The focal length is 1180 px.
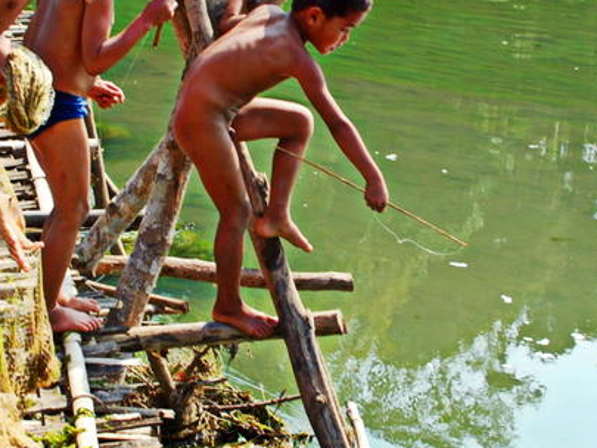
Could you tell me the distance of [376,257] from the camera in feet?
22.8

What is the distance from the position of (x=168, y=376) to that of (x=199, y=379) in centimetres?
15

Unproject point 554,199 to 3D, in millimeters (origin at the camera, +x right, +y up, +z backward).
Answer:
(1740, 165, -7994)

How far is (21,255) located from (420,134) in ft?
21.2

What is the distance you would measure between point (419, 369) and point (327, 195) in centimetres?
227

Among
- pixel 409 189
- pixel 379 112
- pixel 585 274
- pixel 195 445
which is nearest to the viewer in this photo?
pixel 195 445

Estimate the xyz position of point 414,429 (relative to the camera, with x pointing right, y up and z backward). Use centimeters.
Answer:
(52, -91, -527)

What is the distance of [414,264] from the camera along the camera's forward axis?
22.5 feet

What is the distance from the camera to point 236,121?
380 cm

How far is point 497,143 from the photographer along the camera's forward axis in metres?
9.22

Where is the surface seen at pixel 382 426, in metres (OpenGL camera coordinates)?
(0.37, -0.89, -5.25)

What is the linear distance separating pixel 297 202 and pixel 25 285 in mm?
4415

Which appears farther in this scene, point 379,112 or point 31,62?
point 379,112

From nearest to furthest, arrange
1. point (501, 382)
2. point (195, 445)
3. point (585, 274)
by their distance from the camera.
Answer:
point (195, 445)
point (501, 382)
point (585, 274)

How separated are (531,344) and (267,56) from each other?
303 cm

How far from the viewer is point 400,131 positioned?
9322mm

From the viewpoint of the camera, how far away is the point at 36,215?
4637 mm

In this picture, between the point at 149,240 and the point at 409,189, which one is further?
the point at 409,189

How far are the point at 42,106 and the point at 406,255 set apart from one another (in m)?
4.38

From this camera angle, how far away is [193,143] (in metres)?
3.64

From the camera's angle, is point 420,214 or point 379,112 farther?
point 379,112

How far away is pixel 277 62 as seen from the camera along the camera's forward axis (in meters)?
3.57

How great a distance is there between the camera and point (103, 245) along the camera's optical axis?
181 inches
